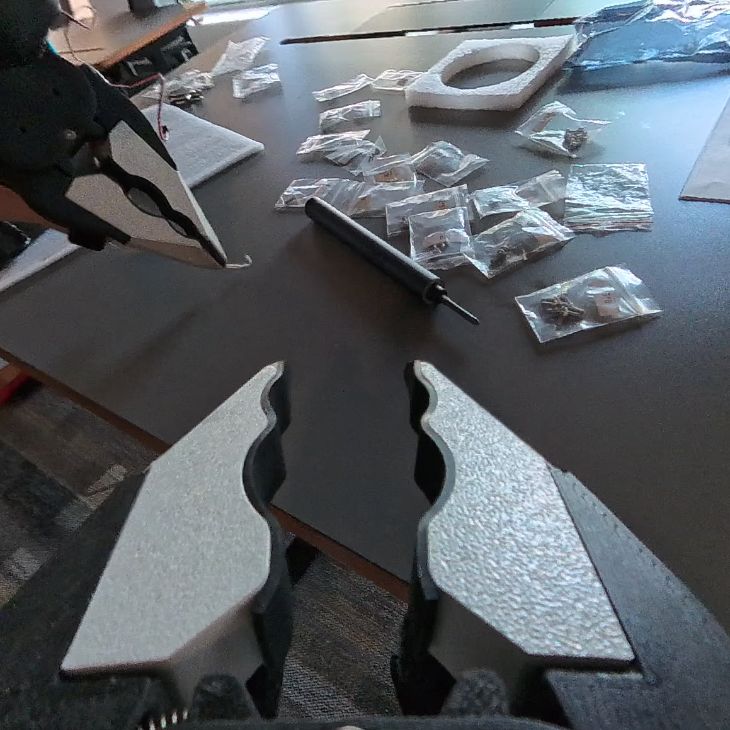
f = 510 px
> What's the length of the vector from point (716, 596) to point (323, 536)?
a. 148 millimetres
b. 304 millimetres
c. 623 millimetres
a.
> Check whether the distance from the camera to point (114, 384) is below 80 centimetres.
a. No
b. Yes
b.
